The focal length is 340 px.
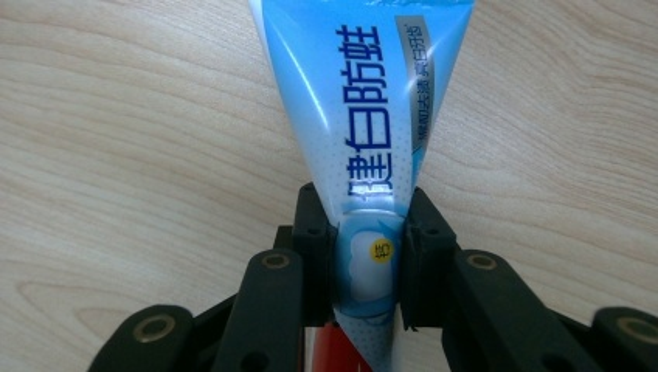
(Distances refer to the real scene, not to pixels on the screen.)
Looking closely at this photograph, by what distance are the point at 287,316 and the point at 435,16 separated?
0.239 ft

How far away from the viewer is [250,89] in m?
0.14

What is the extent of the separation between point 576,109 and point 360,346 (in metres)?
0.12

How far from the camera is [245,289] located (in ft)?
0.20

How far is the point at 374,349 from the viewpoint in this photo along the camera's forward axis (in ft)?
0.29

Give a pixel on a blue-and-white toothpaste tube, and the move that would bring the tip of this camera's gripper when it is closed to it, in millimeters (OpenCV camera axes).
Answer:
(365, 117), offset (0, -22, -36)

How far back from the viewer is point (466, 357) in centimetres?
6.6

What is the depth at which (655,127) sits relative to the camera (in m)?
0.13

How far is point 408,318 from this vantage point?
8.0 centimetres

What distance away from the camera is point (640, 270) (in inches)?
5.45

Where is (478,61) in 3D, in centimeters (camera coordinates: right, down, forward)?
(5.9, -4.9, 13.1)

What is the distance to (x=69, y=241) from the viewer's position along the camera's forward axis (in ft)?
0.48

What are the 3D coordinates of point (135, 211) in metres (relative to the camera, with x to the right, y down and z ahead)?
(-0.082, 0.011, 0.143)

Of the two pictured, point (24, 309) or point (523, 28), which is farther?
point (24, 309)

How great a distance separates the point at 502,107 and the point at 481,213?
4.3 centimetres

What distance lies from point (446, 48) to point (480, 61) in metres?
0.06
